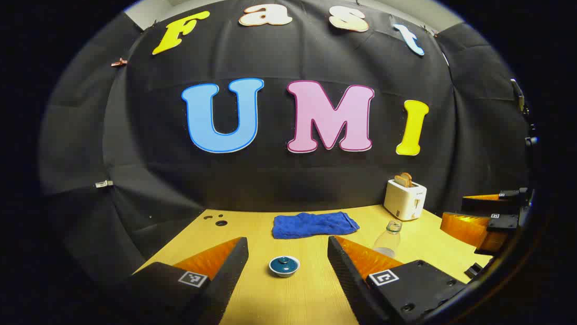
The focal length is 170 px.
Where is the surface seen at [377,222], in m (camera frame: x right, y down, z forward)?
(0.392, 0.297, 0.630)

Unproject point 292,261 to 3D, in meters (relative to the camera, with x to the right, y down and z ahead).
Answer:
(0.011, 0.291, 0.368)

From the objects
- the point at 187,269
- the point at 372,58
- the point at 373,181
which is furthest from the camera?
the point at 373,181

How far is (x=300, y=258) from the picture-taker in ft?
1.491

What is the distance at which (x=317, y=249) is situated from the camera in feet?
1.641

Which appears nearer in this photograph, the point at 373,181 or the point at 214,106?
the point at 214,106

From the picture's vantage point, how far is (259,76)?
1.803 ft

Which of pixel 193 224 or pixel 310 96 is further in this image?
pixel 193 224

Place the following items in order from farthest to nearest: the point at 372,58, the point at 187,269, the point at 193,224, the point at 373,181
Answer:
1. the point at 373,181
2. the point at 193,224
3. the point at 372,58
4. the point at 187,269

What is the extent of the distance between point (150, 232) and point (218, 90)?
2.796 feet

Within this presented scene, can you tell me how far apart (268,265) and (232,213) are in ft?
1.447

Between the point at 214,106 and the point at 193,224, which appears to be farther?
the point at 193,224

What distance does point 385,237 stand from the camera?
24.6 centimetres

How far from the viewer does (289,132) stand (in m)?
0.631

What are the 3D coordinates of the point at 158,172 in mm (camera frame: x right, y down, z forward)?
(-621, 56, 633)

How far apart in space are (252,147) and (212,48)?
51.8 centimetres

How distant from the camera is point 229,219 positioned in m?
0.734

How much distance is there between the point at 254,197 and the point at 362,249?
667 mm

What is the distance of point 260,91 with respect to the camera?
568mm

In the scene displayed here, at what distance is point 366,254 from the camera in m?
0.101

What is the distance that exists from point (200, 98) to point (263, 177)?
44.2 cm

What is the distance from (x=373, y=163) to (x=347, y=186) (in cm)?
17.2

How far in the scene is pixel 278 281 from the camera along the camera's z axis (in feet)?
1.132
